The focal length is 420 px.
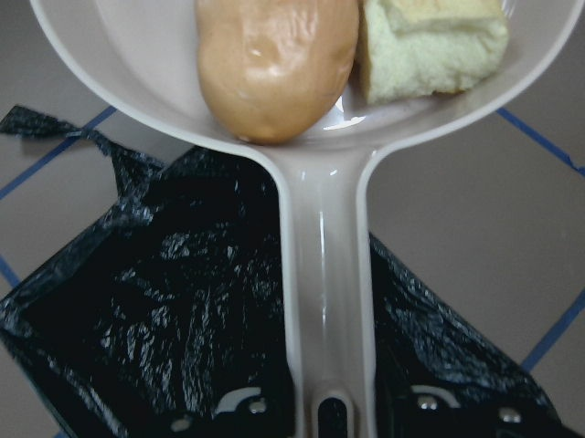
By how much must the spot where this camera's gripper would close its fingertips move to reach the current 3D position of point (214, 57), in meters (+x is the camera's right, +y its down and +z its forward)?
(-0.043, -0.120, 0.002)

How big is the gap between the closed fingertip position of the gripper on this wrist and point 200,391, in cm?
14.8

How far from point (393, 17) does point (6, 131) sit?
450 mm

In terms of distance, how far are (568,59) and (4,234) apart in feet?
2.07

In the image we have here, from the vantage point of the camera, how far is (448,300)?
1.260 feet

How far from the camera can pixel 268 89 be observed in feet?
0.52

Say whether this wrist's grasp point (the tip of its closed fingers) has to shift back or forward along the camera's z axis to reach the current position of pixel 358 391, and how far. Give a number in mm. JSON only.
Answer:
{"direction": "back", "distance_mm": 27}

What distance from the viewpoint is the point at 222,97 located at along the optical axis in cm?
16.4

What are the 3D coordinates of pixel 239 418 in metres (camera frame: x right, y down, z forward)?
(-0.014, 0.051, 0.110)

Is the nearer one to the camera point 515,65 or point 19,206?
point 515,65

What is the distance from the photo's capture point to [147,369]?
27.7 centimetres

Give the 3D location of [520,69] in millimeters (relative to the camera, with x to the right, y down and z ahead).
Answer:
(85, -57, 160)

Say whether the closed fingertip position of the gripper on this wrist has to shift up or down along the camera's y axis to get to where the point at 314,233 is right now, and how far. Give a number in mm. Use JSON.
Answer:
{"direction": "up", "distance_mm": 53}

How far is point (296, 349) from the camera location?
0.448 ft

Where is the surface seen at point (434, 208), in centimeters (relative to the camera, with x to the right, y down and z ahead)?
(13.7, -1.2, 41.7)

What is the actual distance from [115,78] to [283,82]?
0.232 feet

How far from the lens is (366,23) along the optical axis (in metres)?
0.17

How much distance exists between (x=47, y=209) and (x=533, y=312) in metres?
0.47

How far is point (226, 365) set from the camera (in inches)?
11.13

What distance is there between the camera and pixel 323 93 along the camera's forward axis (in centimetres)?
16.6

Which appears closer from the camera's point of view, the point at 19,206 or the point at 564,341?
the point at 564,341

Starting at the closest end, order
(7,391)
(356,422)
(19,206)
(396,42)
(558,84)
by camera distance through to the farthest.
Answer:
(356,422), (396,42), (7,391), (19,206), (558,84)

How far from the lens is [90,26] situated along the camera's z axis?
182mm

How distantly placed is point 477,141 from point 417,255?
0.14 m

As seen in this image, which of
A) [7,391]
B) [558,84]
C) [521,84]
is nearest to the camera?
[521,84]

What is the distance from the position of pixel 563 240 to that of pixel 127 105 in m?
0.41
